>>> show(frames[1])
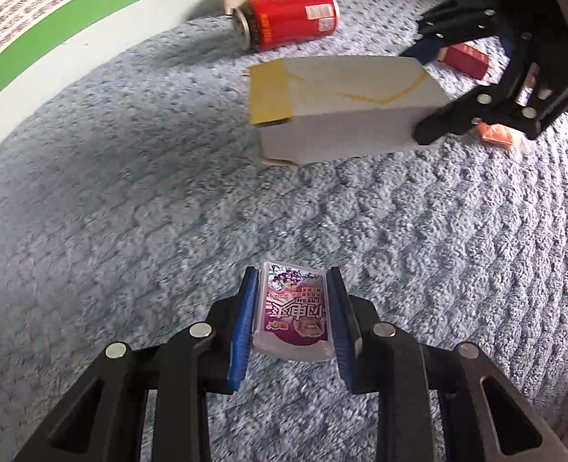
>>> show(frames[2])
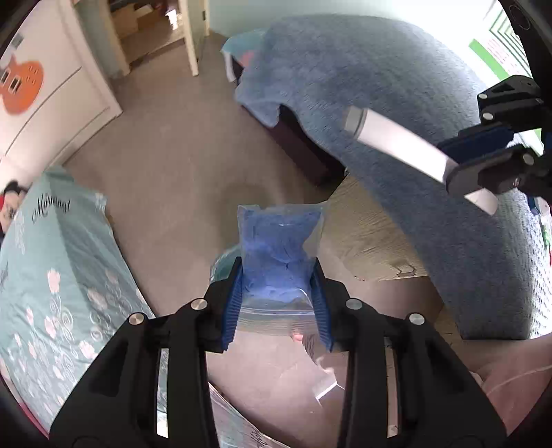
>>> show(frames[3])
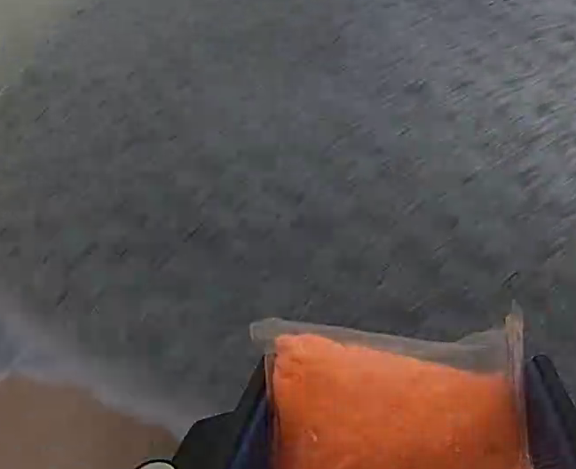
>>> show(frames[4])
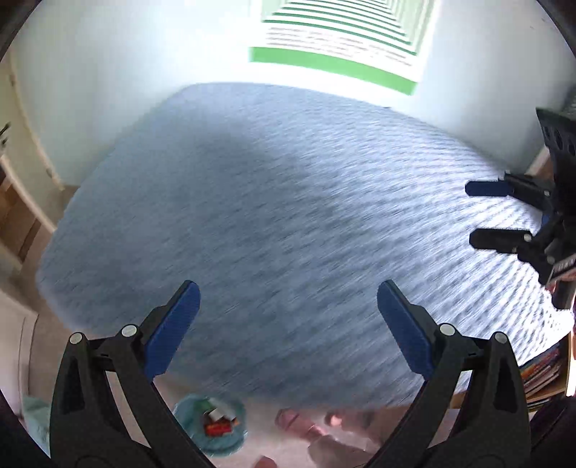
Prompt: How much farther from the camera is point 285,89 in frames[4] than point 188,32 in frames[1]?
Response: 7.6 inches

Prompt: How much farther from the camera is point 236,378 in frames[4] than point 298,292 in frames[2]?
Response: 3.9 inches

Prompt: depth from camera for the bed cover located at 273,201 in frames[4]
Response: roughly 13.4 inches

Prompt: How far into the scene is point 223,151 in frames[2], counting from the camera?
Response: roughly 38.9 inches

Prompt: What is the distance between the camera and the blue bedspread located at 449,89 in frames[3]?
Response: roughly 12.5 inches

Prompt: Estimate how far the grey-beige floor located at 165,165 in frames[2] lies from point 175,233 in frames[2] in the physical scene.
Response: roughly 14.3 inches

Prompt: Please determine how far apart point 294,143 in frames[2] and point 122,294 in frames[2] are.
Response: roughly 36.1 inches

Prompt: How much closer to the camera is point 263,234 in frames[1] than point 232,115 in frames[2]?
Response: 32.8 inches

